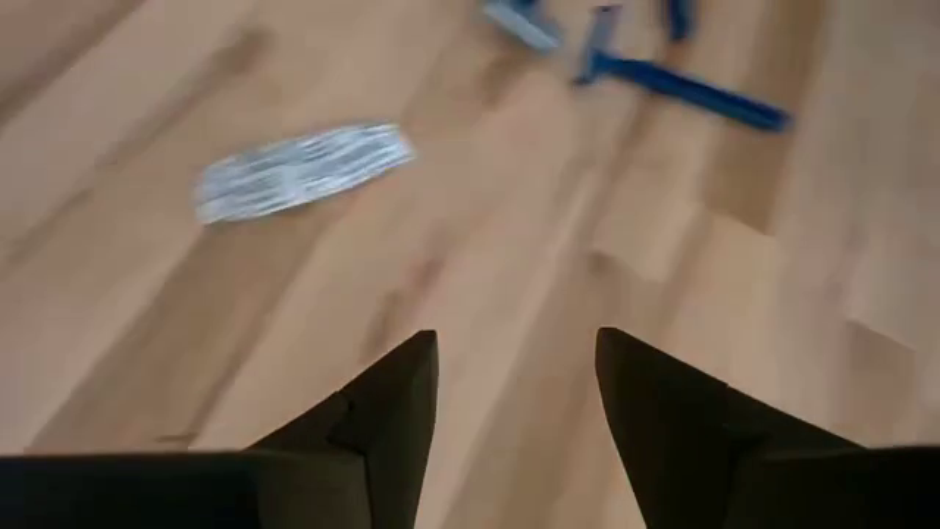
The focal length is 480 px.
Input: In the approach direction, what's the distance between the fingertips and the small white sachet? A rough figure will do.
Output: Around 10 centimetres.
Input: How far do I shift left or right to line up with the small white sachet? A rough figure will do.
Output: 8 centimetres left.
